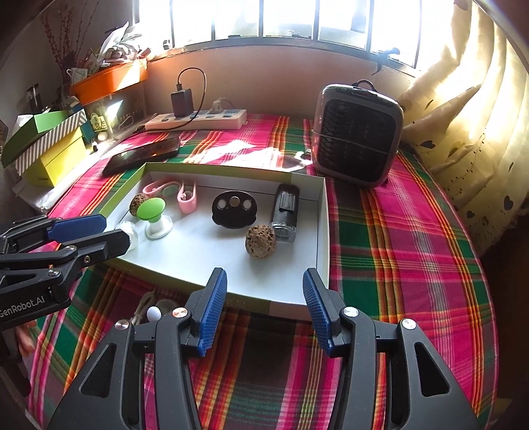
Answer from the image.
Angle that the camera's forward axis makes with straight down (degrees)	45°
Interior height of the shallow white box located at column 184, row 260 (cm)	3 cm
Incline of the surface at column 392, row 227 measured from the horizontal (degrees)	0°
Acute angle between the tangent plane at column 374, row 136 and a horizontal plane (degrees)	83°
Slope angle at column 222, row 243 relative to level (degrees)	1°
